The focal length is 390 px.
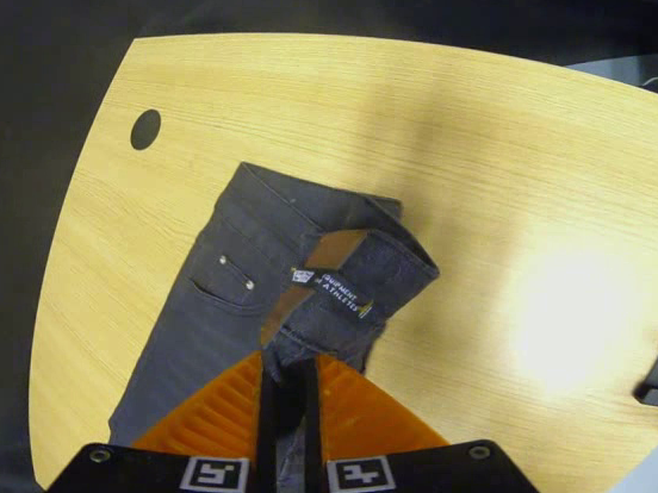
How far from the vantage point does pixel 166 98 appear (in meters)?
0.353

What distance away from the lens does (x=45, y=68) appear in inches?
12.23

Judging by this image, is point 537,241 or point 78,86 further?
point 78,86

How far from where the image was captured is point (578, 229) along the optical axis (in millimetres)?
207

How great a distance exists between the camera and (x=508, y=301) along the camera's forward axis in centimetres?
21.9

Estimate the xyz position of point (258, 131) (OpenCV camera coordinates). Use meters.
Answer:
(-0.058, -0.109, 0.300)

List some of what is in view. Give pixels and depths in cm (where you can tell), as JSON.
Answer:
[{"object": "dark jeans", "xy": [233, 284], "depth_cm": 28.7}, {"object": "wooden table", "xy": [532, 151], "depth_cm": 22.1}, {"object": "waist", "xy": [352, 289]}]

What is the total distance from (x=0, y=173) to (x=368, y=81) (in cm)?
43.5

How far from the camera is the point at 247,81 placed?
1.019ft

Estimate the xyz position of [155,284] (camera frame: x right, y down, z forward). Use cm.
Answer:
(-16.2, 4.4, 33.4)

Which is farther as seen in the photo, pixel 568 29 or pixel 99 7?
pixel 568 29

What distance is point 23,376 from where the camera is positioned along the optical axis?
0.462 m

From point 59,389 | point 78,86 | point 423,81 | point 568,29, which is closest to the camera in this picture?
point 423,81

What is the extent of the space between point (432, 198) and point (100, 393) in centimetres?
43.6

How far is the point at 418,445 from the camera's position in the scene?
0.086m

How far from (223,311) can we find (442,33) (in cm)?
78.2

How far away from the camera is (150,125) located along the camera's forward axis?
1.175 feet

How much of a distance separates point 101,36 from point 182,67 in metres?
0.156
